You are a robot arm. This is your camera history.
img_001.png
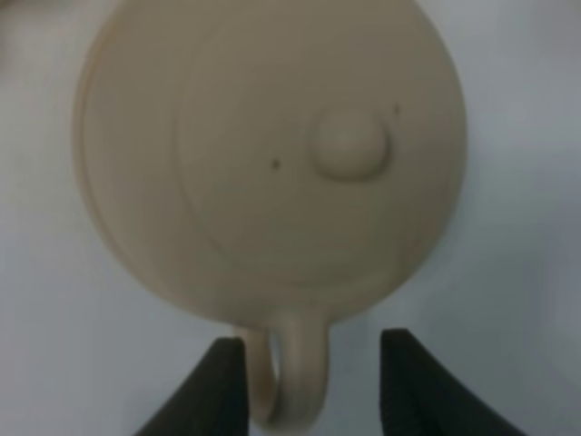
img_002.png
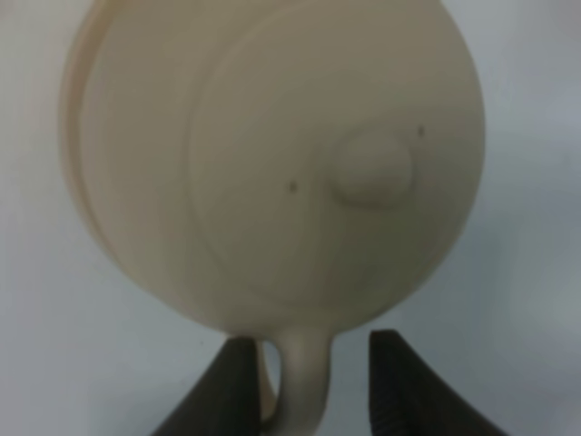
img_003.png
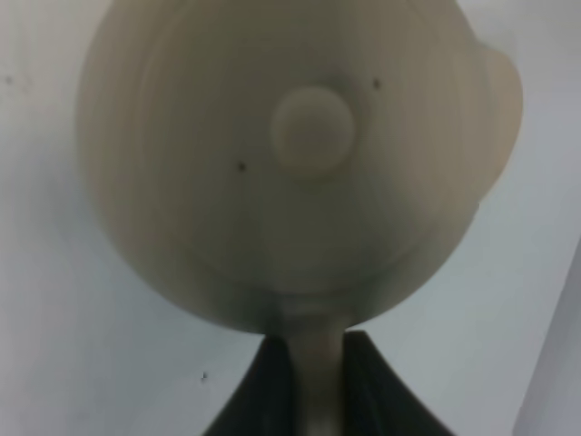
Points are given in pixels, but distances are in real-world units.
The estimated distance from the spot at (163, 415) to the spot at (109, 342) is 2.5 in.
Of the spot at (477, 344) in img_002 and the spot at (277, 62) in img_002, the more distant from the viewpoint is the spot at (477, 344) in img_002.
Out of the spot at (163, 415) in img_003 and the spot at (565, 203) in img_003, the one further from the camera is the spot at (565, 203) in img_003.
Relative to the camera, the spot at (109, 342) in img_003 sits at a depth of 9.7 in.
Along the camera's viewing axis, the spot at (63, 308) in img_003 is 8.9 in out.
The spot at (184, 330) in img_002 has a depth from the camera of 6.9 in.
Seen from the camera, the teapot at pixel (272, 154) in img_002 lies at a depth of 4.6 in.
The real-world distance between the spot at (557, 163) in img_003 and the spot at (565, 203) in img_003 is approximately 1.9 in.
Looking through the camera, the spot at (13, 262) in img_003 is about 8.1 in away.
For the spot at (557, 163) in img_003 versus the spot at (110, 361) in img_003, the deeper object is the spot at (557, 163) in img_003.
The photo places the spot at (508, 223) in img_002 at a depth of 7.8 in.
